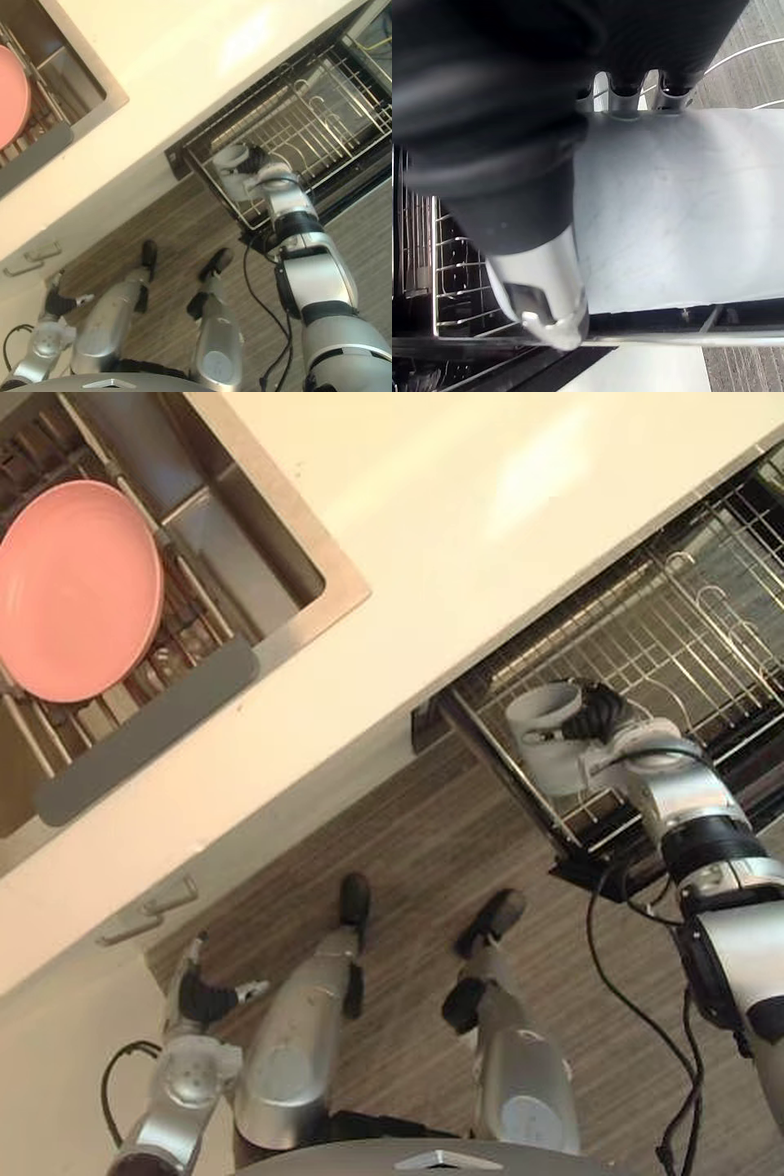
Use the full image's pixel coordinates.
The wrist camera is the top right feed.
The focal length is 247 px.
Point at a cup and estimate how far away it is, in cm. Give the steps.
Position in the image: (712, 212)
Opposite edges: (713, 109), (721, 303)
Size in the image = sqrt((721 - 713)**2 + (303 - 109)**2) = 194 px
Real size ~ 7.7 cm
Distance = focal length * real size / size in the image = 247 * 7.7 / 194 = 9.8 cm
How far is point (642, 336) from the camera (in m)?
0.117
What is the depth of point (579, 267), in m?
0.090
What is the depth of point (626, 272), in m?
0.093
